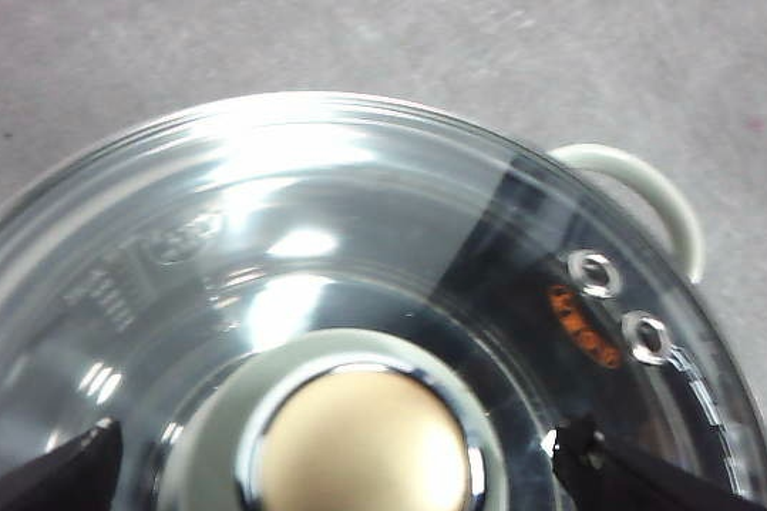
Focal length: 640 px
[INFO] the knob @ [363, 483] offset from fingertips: 0.4 cm right, 0.1 cm down, 1.4 cm back
